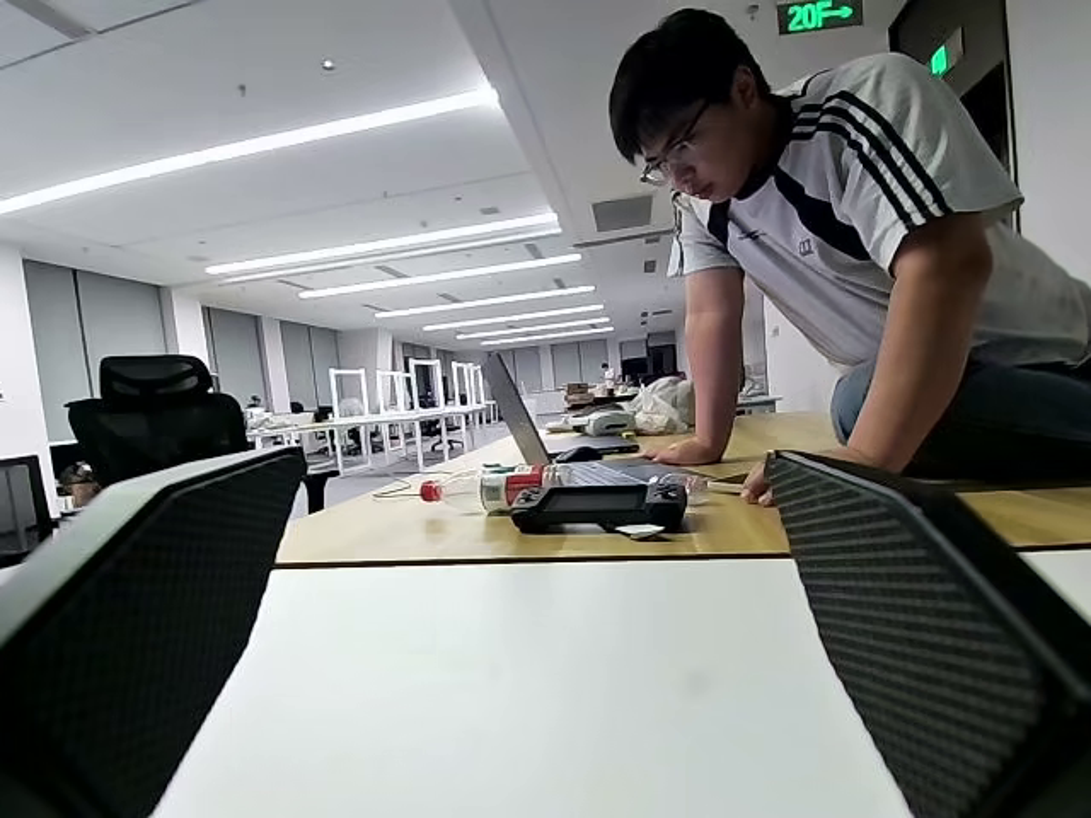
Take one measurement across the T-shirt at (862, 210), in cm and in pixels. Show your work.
True size ≈ 51.3 cm
Opposite edges: (677, 212), (1014, 209)
Size in the image = √((1014 - 677)² + (212 - 209)²) = 337 px
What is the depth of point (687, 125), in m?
0.746
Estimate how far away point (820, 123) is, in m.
0.755
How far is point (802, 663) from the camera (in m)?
0.280
